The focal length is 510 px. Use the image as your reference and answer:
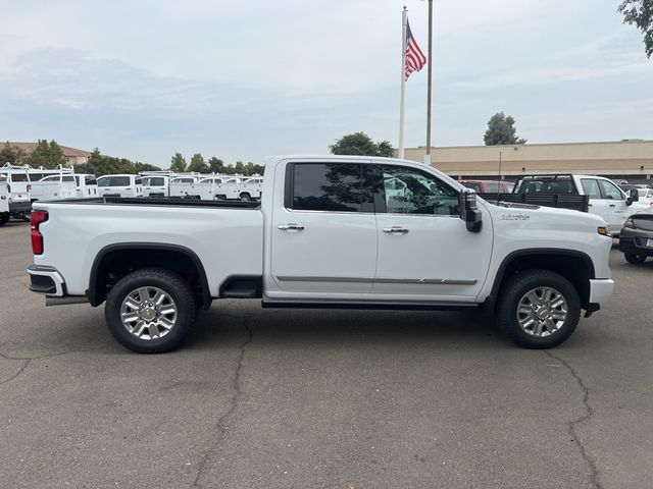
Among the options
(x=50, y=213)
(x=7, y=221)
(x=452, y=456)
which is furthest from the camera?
(x=7, y=221)

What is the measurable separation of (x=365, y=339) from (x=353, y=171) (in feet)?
5.97

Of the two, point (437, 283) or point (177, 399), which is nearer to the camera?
point (177, 399)

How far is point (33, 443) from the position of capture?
3377mm

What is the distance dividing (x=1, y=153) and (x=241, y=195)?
3775 cm

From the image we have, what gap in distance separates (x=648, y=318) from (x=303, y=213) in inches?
188

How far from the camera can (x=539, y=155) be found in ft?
188

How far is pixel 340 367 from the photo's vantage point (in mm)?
4773

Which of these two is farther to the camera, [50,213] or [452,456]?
[50,213]

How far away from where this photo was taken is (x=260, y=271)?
16.4 ft

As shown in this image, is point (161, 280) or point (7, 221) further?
point (7, 221)

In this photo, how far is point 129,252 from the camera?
5027mm

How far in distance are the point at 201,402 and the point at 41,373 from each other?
1.66m

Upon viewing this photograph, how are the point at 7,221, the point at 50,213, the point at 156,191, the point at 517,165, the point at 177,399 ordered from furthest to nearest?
1. the point at 517,165
2. the point at 156,191
3. the point at 7,221
4. the point at 50,213
5. the point at 177,399

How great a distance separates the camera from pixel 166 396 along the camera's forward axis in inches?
161

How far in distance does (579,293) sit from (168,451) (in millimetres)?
4332

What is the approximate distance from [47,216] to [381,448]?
3.73 metres

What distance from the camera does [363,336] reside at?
5.68m

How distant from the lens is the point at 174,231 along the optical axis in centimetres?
486

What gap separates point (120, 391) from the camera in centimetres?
418

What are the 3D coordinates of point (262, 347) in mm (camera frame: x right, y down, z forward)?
(-657, 1067, 5289)

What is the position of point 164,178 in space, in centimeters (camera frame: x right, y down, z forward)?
(-971, -395, 3083)

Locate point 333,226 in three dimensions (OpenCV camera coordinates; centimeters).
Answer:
(6, -17, 496)
